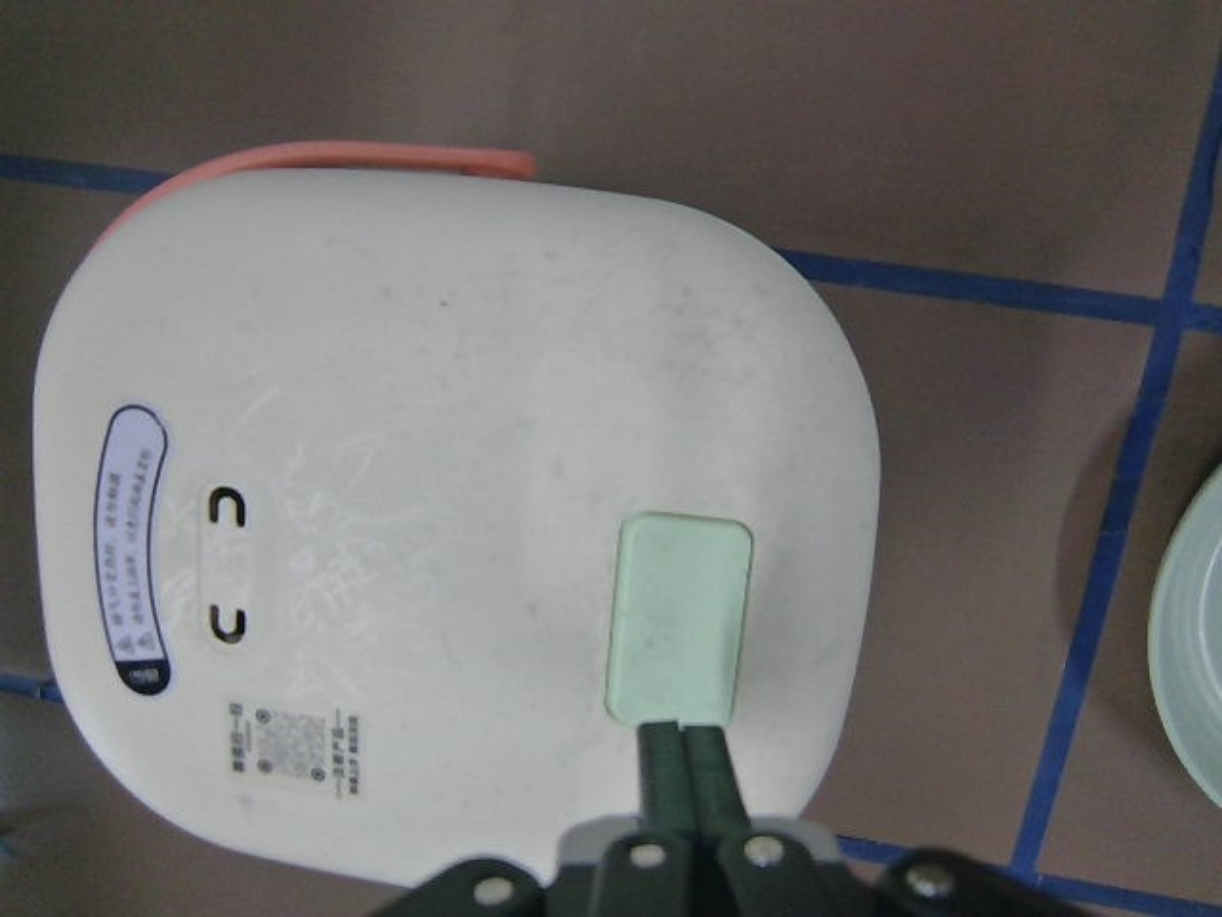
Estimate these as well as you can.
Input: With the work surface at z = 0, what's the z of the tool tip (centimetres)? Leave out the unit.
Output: 20.1
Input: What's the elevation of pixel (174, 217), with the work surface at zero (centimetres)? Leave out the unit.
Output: 17.5
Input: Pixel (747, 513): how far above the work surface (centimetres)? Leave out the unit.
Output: 18.0
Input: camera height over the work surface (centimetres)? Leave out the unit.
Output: 34.6
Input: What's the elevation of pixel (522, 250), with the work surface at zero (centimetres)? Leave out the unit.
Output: 17.8
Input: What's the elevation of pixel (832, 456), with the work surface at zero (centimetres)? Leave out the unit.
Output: 17.6
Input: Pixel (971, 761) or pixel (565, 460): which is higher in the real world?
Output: pixel (565, 460)
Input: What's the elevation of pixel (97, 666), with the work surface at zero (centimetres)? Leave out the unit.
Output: 18.3
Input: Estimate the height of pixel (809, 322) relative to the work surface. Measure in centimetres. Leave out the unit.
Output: 17.1
